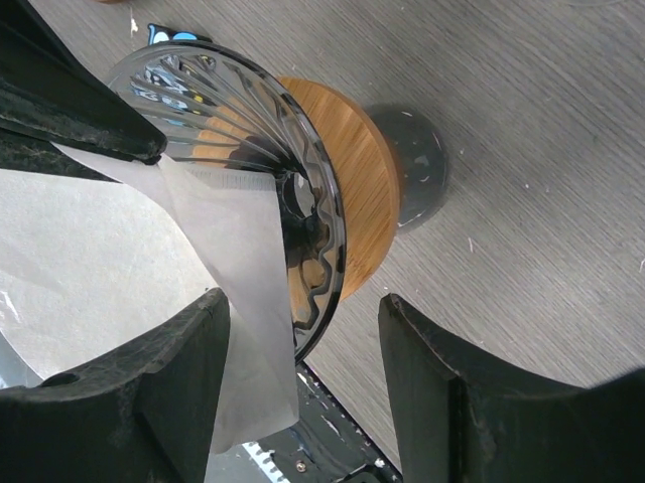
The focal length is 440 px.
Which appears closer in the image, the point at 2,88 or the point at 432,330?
the point at 2,88

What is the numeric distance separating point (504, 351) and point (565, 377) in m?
0.040

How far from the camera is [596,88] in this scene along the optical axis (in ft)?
0.803

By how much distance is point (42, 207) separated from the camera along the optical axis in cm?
12.5

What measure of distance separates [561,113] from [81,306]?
0.864 ft

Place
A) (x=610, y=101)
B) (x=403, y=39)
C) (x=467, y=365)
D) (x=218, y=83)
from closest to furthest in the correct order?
(x=467, y=365) → (x=218, y=83) → (x=610, y=101) → (x=403, y=39)

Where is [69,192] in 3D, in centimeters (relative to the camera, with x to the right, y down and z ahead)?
(-7.3, -1.4, 12.4)

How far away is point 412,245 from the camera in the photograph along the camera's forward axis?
0.313 m

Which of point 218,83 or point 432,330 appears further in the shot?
point 218,83

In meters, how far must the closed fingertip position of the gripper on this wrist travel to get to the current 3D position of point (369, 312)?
0.200

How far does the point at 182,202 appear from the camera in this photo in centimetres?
11.8

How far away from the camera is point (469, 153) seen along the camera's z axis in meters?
0.282

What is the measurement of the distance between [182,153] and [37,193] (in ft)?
0.158

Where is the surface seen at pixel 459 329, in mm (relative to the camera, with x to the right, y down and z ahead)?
(97, 63, 312)

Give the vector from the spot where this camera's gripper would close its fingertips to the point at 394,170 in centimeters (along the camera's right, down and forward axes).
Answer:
(3.5, -4.8, 2.2)

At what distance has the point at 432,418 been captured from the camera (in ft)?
0.276

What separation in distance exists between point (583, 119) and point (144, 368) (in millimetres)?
266

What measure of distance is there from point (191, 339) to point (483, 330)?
252mm

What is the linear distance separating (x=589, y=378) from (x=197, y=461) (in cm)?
27.0

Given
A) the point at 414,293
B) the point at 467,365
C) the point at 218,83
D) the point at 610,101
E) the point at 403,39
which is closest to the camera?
the point at 467,365

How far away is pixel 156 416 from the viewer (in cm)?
7.7

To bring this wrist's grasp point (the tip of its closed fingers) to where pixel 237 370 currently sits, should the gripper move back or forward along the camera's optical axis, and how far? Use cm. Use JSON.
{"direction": "back", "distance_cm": 2.0}

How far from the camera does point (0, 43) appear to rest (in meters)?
0.091

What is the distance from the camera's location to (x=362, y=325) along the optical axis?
0.346m

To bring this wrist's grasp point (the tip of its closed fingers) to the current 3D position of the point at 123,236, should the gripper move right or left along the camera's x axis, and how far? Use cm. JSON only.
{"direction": "left", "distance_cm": 5.2}

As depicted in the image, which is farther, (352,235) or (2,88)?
(352,235)

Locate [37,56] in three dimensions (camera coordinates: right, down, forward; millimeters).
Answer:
(-66, -43, 99)
